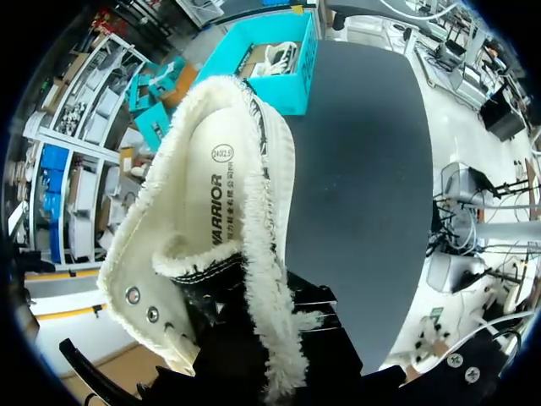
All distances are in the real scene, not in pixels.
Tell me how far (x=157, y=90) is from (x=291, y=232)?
1548mm

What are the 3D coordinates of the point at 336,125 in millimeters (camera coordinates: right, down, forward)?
(159, -214, 410)

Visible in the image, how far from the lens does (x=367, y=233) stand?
370mm

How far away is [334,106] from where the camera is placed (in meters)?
0.415

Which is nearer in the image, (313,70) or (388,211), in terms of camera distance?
(388,211)

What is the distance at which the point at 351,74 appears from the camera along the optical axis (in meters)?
0.408

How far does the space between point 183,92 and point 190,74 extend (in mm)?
177

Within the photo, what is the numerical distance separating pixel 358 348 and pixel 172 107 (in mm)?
2010

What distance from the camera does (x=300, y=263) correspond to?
40.5cm

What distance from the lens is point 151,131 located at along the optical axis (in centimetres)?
111.6

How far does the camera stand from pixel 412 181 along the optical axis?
13.62 inches

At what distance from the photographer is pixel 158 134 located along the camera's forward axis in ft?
3.894

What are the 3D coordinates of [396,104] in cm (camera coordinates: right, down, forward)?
(35.3, -30.1, 36.5)

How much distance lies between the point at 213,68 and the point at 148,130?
1113 mm

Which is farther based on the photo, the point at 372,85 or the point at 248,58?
the point at 248,58

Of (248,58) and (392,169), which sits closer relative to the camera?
(392,169)

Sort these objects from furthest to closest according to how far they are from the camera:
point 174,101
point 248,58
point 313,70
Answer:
point 174,101 > point 248,58 > point 313,70

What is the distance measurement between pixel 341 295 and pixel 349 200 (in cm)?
22.9

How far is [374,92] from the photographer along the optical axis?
1.265 ft

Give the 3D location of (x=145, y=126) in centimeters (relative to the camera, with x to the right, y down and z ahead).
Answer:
(-103.9, -65.3, 104.1)

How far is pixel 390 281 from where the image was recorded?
34.1 centimetres

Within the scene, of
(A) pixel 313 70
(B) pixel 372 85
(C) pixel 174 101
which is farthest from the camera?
(C) pixel 174 101

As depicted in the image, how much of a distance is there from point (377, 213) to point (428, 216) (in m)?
0.155
